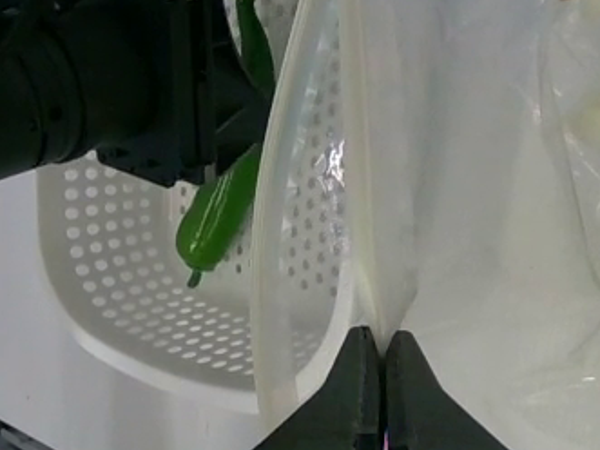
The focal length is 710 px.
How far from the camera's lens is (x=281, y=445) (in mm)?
86

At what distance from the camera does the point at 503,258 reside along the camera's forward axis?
33.6cm

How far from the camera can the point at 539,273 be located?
326mm

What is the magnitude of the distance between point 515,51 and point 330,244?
132 mm

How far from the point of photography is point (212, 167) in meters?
0.330

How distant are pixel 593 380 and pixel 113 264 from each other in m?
0.296

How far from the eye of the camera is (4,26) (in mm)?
253

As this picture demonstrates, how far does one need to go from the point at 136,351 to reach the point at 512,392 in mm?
201

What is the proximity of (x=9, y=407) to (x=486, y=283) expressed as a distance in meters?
0.487

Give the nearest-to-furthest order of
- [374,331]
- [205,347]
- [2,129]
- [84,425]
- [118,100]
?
[374,331] < [2,129] < [118,100] < [205,347] < [84,425]

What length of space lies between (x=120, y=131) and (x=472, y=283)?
0.571 feet

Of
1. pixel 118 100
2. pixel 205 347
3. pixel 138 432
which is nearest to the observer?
pixel 118 100

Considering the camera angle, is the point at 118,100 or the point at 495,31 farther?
the point at 495,31

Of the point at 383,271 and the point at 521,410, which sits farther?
the point at 521,410

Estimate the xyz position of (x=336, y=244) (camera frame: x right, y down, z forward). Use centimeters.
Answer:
(1.9, 1.0, 36.9)

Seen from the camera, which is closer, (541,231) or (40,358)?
(541,231)

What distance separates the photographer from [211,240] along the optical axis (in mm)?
423

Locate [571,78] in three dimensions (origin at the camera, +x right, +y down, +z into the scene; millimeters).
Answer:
(122, -66, 310)

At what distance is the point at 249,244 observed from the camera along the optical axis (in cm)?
44.3

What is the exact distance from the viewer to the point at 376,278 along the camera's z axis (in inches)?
5.55

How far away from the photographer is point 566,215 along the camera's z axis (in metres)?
0.316

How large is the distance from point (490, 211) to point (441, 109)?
5.4 cm

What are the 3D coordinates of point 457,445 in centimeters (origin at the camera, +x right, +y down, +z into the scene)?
(1.9, 2.7, 8.4)
